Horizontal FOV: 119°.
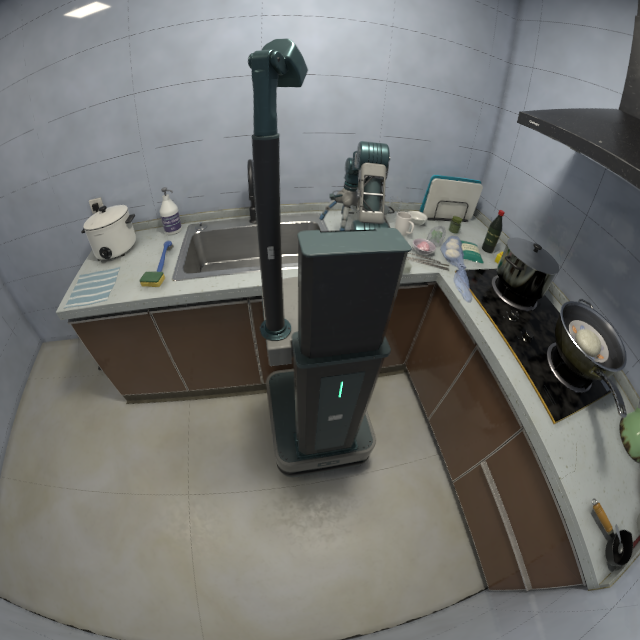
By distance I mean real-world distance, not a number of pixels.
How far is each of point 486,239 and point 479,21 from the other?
1238 millimetres

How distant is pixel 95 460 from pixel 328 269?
1.724 metres

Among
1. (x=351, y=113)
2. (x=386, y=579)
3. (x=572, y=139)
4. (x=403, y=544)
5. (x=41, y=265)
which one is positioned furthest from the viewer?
(x=41, y=265)

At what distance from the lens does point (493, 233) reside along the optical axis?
4.468 feet

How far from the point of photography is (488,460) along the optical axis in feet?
3.389

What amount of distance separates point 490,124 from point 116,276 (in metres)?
2.145

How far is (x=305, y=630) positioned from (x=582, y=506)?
1.184m

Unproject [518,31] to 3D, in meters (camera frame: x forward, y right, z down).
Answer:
(0.896, 1.088, -1.582)

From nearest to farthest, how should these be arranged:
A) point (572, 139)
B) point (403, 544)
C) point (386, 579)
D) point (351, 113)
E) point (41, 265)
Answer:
point (572, 139)
point (386, 579)
point (403, 544)
point (351, 113)
point (41, 265)

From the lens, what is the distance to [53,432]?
1349mm

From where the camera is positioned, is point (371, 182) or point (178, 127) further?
point (178, 127)

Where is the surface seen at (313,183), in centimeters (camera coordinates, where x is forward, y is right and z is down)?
(151.9, -3.4, -71.9)

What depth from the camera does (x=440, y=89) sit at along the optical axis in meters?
1.206

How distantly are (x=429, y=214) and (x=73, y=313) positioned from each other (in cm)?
188.1

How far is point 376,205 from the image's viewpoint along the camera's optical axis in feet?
2.899

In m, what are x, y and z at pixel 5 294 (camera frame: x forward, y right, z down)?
(1.388, -2.261, -0.183)

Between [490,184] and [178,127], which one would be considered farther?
[490,184]

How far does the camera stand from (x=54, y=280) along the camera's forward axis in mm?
1509

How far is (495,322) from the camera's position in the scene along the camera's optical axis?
1.064m

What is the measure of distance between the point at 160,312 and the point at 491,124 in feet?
6.642

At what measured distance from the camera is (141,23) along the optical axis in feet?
2.378

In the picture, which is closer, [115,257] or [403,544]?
[403,544]

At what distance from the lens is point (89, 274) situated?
3.864 feet
